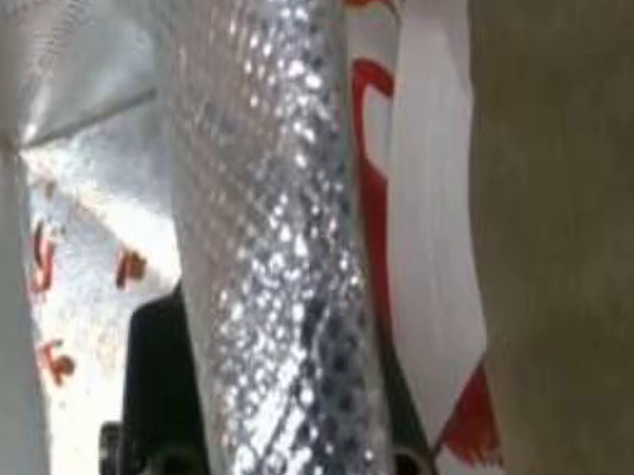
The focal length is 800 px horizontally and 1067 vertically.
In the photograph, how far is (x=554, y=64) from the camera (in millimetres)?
1089

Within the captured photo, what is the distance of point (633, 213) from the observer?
3.294ft

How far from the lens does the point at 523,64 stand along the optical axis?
1092 millimetres

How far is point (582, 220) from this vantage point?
1002mm

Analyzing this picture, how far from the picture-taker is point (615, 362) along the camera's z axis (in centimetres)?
93.1

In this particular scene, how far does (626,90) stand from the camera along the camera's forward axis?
1069mm
